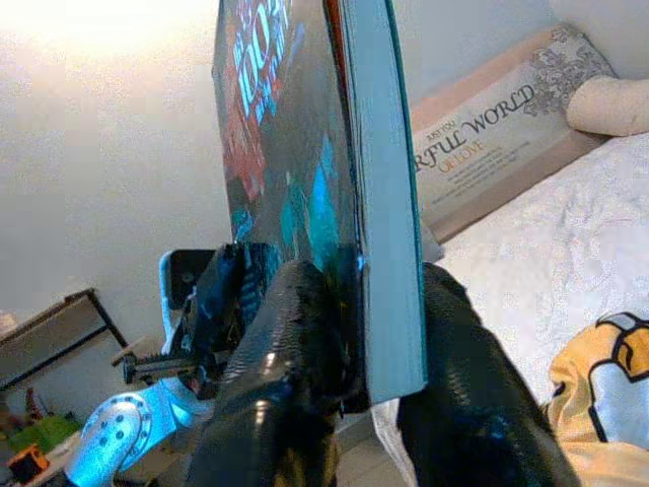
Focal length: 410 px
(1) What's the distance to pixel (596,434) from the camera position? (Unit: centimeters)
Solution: Maybe 36.6 centimeters.
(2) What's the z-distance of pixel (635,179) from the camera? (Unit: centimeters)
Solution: Maybe 102.5 centimeters.
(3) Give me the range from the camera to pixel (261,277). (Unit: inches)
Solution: About 7.5 inches from the camera.
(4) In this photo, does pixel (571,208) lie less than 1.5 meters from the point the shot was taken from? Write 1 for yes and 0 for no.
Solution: 1
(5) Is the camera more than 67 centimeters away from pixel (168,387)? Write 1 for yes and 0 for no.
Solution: 0
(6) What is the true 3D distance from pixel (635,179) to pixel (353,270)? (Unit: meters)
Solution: Looks like 1.247 meters.
